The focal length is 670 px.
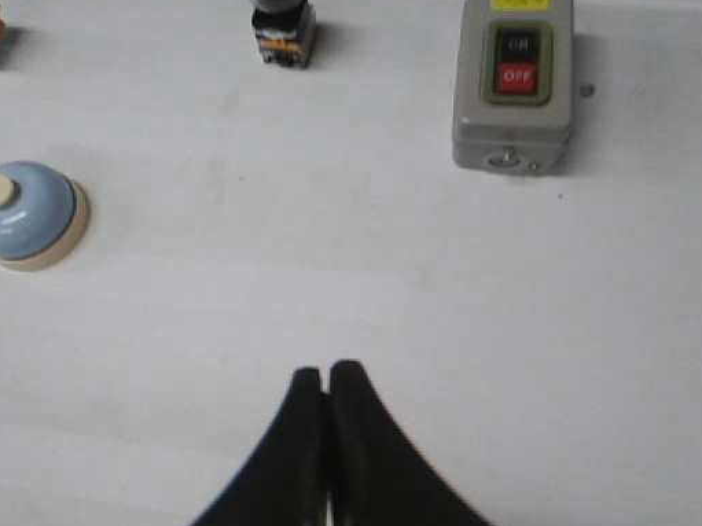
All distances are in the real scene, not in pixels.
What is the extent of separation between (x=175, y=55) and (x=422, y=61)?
6.33 inches

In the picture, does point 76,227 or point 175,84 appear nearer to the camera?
point 76,227

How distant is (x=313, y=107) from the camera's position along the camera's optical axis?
1.357 feet

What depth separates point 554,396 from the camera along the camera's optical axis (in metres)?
0.342

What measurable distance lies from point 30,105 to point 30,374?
177 millimetres

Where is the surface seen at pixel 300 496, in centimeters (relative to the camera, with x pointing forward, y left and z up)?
(7.5, 0.6, -2.6)

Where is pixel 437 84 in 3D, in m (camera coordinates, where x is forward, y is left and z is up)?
(0.414, -0.053, 0.110)

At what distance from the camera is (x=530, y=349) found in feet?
1.151

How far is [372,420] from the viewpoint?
9.3 cm

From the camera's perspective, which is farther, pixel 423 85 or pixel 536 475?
pixel 423 85

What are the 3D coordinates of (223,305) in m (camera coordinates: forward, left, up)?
(0.370, 0.070, -0.023)

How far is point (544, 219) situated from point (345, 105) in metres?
0.137

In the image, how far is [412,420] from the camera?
342 mm

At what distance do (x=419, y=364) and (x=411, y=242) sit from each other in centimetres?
6.8

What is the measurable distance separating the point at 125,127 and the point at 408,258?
0.645 ft

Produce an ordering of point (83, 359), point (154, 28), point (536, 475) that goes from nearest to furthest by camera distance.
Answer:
point (536, 475)
point (83, 359)
point (154, 28)

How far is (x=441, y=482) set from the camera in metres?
0.080

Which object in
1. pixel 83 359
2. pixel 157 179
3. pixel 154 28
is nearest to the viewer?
pixel 83 359

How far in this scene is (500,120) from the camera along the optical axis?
13.54 inches

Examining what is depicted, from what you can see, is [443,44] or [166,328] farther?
[443,44]

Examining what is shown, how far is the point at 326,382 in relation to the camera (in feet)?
1.024

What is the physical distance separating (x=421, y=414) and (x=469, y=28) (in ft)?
0.678

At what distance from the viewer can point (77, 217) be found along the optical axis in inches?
15.07
